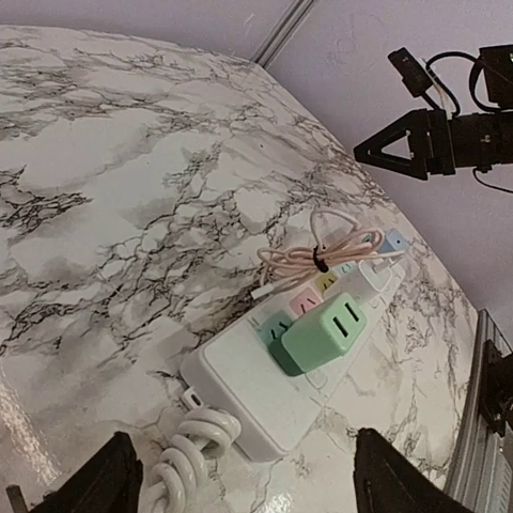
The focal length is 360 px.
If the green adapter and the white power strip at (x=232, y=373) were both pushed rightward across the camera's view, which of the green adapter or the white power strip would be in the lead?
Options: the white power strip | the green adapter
the green adapter

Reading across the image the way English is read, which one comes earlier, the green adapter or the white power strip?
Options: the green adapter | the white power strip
the white power strip

